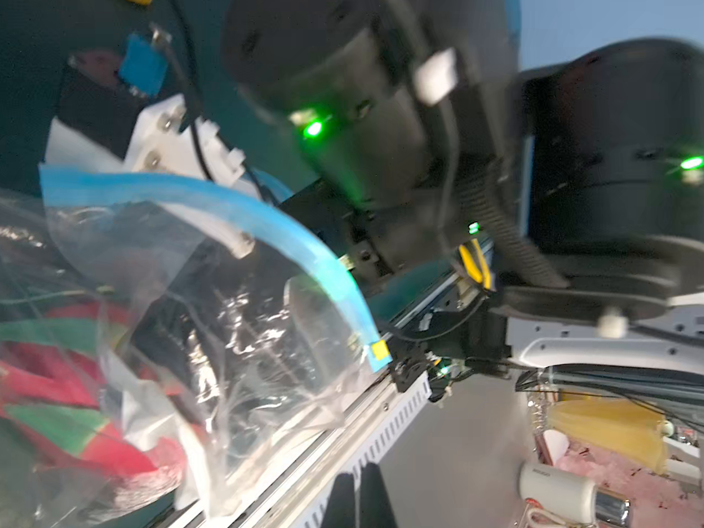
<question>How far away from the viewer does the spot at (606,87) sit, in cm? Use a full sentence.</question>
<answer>In this image, the depth of the spot at (606,87) is roughly 11.8cm.</answer>
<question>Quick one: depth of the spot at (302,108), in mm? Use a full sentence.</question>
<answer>From the viewpoint of this photo, the spot at (302,108) is 90mm away.</answer>
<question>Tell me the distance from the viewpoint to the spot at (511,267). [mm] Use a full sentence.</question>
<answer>Measured from the camera, the spot at (511,267) is 124mm away.</answer>
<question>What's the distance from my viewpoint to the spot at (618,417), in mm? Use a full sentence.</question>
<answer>The camera sees the spot at (618,417) at a depth of 676mm.</answer>
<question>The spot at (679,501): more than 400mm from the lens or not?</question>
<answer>yes</answer>
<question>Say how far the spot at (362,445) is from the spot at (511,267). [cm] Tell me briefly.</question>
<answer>Straight-line distance, the spot at (362,445) to the spot at (511,267): 36.3cm.</answer>
